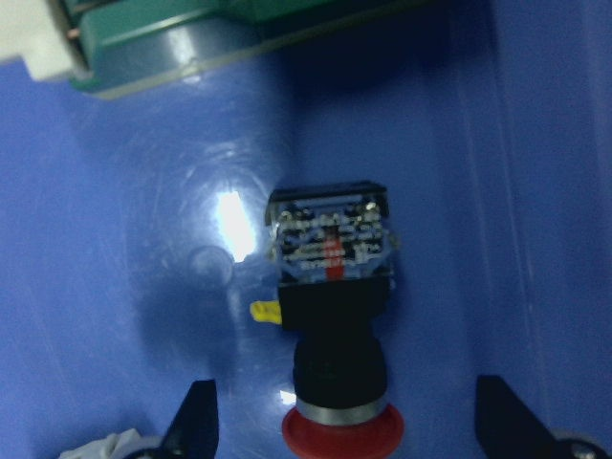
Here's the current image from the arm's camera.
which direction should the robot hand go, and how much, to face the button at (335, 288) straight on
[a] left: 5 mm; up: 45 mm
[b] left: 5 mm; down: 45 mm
a
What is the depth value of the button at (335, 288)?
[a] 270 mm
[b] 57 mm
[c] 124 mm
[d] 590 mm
c
